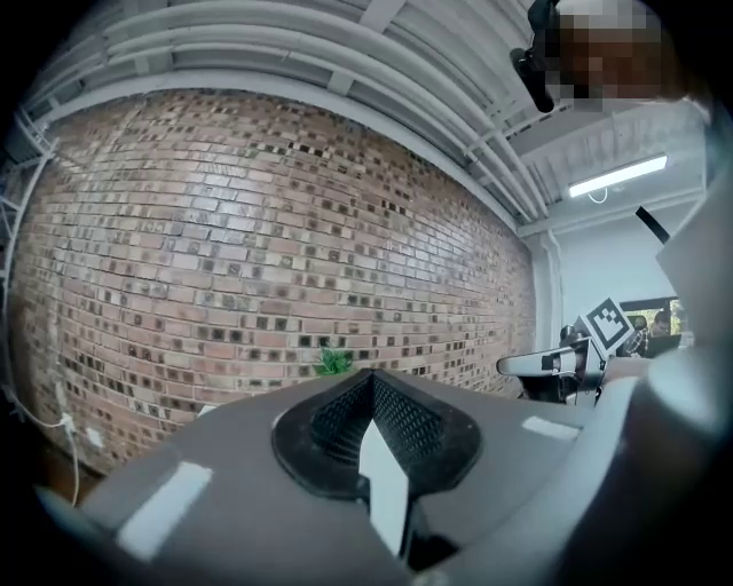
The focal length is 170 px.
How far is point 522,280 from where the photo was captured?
1897 millimetres

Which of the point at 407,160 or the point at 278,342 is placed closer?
the point at 278,342

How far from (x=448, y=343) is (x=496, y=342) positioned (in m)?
0.766

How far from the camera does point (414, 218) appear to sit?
3.211ft

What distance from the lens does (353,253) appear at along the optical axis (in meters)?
0.773

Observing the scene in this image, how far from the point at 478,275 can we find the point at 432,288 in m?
0.595

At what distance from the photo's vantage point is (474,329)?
117.7cm

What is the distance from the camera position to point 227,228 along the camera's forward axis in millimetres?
534

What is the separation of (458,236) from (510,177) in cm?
97.3

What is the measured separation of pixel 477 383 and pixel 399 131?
2.088 metres

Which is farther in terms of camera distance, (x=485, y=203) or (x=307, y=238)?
(x=485, y=203)

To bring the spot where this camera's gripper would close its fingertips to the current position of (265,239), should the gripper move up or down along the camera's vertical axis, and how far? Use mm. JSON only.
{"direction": "up", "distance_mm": 250}

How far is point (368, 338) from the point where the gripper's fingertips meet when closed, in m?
0.680

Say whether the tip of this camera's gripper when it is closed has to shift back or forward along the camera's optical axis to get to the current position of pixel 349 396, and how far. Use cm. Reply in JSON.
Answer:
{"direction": "back", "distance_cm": 3.2}

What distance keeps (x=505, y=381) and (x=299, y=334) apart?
6.873 feet

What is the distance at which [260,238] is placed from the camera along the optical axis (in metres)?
0.595

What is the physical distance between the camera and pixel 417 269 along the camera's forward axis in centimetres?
94.7

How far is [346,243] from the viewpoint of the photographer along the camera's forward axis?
0.763m

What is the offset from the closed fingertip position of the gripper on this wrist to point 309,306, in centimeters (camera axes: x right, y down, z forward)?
(-23.9, 1.1, 55.5)

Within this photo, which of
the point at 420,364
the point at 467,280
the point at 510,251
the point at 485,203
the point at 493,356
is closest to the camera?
the point at 420,364

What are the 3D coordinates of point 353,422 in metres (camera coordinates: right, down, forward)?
(-0.008, 0.071, 0.079)

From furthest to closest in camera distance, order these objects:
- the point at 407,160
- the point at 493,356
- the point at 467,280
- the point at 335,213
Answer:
the point at 493,356 > the point at 467,280 > the point at 407,160 > the point at 335,213

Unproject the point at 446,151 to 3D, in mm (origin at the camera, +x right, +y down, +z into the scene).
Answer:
(828, -1471, 1446)

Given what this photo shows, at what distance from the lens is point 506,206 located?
194.9 cm

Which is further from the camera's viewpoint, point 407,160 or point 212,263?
point 407,160

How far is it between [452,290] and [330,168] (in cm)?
102.5

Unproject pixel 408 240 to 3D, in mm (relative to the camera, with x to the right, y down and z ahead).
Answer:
(227, -277, 935)
